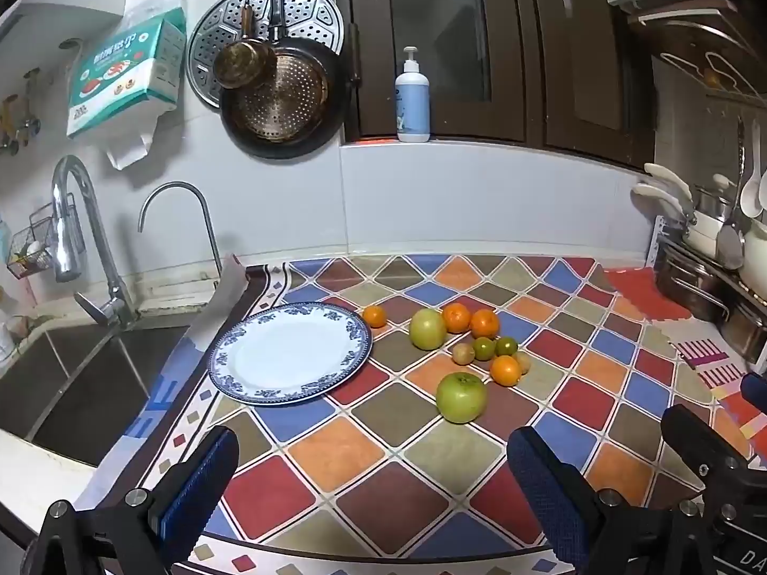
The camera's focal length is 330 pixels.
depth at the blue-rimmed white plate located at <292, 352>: 422 mm.
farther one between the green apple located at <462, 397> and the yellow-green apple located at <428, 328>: The yellow-green apple.
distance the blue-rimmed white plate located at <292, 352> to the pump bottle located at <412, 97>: 467 mm.
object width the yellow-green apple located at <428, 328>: 46 mm.
